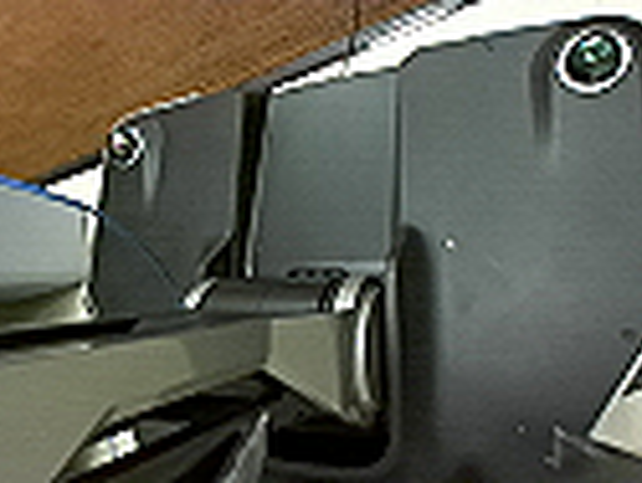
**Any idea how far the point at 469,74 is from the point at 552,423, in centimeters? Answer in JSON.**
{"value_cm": 32.2}

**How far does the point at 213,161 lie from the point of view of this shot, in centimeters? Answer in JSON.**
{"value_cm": 55.6}

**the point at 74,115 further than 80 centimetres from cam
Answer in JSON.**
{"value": true}

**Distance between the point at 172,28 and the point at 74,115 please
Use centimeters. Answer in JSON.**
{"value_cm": 32.6}

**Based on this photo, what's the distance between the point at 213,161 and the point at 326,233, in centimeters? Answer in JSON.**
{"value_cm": 16.5}

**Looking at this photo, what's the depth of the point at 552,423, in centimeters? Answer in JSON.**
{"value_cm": 37.0}

